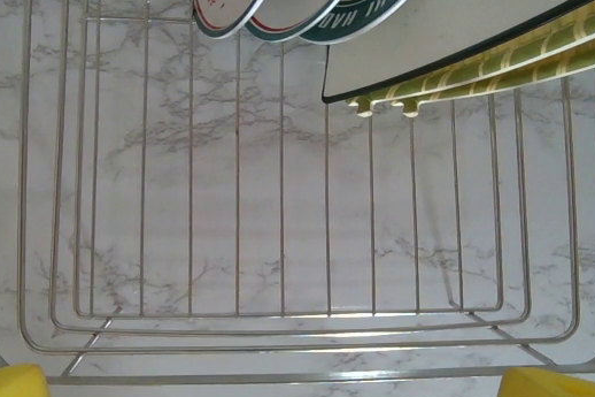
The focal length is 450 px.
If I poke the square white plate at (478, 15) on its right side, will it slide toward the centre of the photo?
yes
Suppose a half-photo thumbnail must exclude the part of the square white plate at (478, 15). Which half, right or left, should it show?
left
